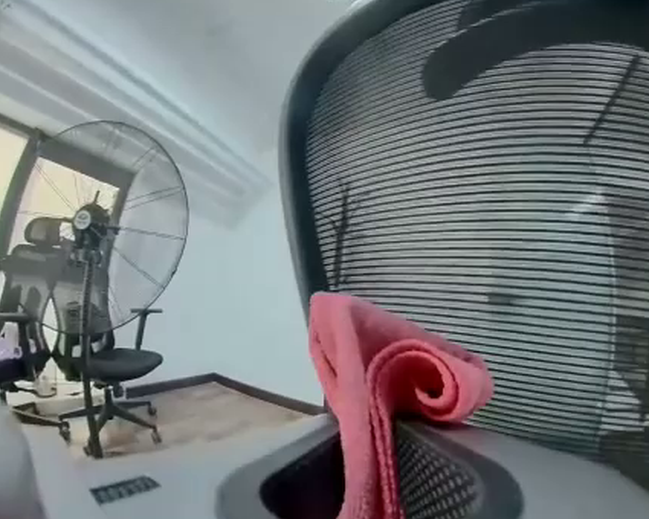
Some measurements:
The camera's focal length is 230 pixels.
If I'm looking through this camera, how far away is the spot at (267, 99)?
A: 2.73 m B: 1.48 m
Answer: A
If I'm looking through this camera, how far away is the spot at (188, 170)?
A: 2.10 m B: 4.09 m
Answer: A
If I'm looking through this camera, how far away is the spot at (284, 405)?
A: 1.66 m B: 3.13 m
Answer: A
